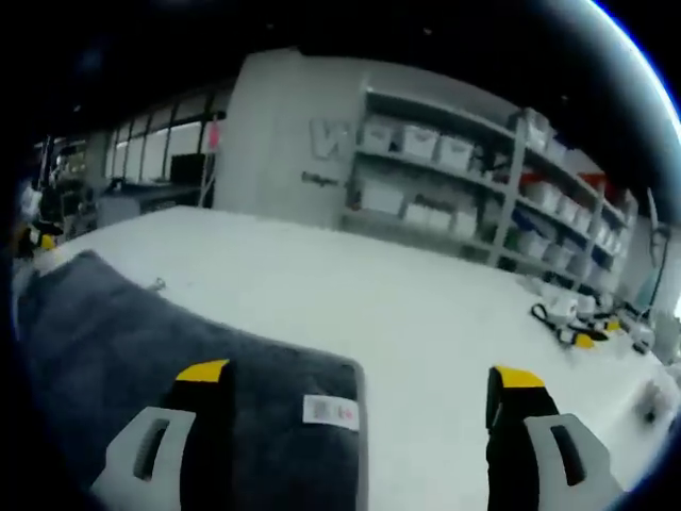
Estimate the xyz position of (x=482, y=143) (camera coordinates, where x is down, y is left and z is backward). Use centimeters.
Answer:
(-140.9, -145.9, -201.2)

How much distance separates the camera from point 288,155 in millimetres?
2237

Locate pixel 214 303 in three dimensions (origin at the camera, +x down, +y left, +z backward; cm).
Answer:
(5.7, 21.2, -28.8)

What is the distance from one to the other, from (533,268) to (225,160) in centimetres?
423.7

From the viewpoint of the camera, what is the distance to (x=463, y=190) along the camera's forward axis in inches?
89.82

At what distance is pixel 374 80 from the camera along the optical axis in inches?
75.43

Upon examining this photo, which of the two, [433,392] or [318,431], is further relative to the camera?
[433,392]

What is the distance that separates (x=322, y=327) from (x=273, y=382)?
11.9 centimetres

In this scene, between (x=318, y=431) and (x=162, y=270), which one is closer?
(x=318, y=431)

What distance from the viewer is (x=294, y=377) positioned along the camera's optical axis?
0.673 ft

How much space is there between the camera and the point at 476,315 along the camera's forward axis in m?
0.409

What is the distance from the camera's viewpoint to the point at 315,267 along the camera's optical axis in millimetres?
488

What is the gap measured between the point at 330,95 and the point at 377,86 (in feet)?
1.766

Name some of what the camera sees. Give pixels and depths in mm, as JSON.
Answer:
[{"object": "white care label", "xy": [330, 411], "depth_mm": 176}]

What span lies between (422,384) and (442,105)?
209.3 centimetres

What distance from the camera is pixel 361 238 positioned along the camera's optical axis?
805 mm

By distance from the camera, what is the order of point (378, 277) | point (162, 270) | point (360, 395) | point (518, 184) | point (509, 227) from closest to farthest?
point (360, 395) < point (162, 270) < point (378, 277) < point (518, 184) < point (509, 227)

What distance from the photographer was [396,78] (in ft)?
6.210
